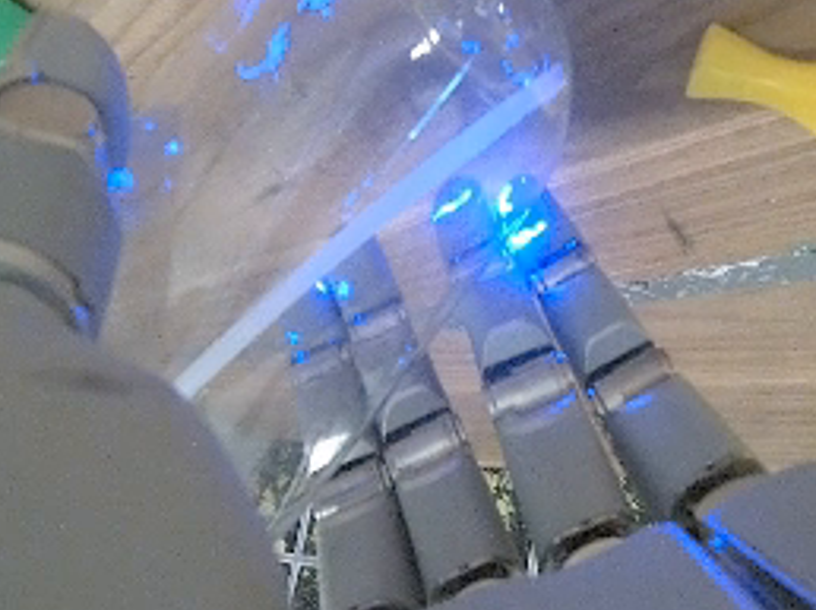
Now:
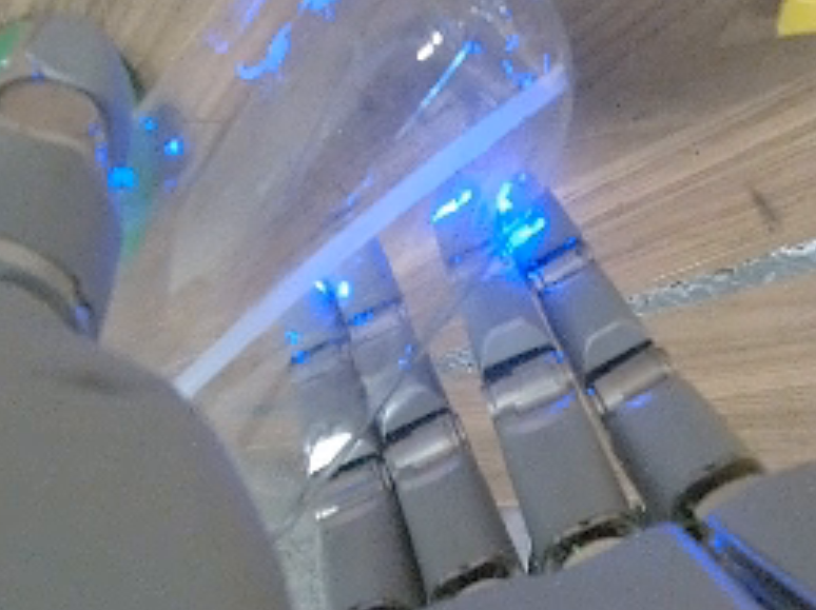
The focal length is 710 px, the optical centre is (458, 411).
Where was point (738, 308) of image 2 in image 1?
[653, 315]
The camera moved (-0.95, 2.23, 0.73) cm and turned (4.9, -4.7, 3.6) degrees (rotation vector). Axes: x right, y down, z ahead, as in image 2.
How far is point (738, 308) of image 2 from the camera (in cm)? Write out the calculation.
In image 1: (653, 315)
Lens distortion: small
With the camera's turn undone = (653, 315) rotated by (-4.9, 4.7, -3.6) degrees = (711, 361)
Parallax in y = 361 - 308 = 53 px
Pixels from centre = 361 - 411 = -50 px
Depth = (focal length * move down - pixels from centre * move ahead) / parallax = (710 * 2.23 - (-50) * 0.73) / 53 = (1583.3 - (-36.5)) / 53 = 1619.8 / 53 = 30.6 cm
